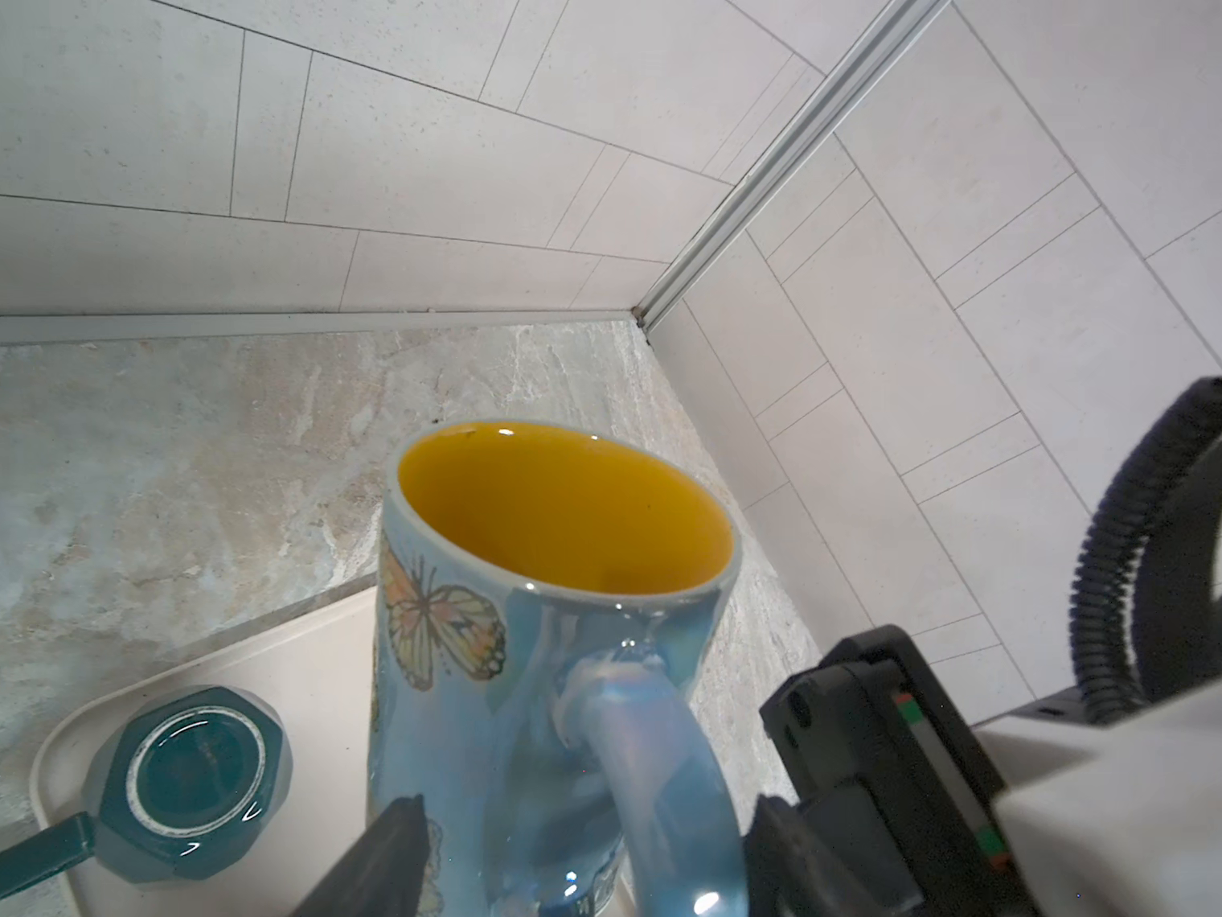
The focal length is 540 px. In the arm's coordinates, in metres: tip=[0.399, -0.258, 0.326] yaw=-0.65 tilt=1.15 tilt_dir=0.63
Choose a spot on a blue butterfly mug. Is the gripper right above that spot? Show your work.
Blue butterfly mug: pixel (569, 611)
Going straight down, the gripper lands at: (584, 825)
Offset right in the image: about -0.013 m
Offset up in the image: about 0.029 m
Image right, in the arm's axes = (cos(yaw), sin(yaw)) = (cos(-0.65), sin(-0.65)) = (0.796, -0.605)
Image up, in the arm's axes = (-sin(yaw), cos(yaw)) = (0.605, 0.796)
Move = offset right * image right + offset up * image up = -0.013 * (0.796, -0.605) + 0.029 * (0.605, 0.796) = (0.007, 0.031) m
Goal = tip + move = (0.399, -0.258) + (0.007, 0.031) = (0.406, -0.227) m
Distance to move = sqrt(0.007^2 + 0.031^2) = 0.032 m
Lined up (within 0.02 m)? 0.032 >= 0.02, so no
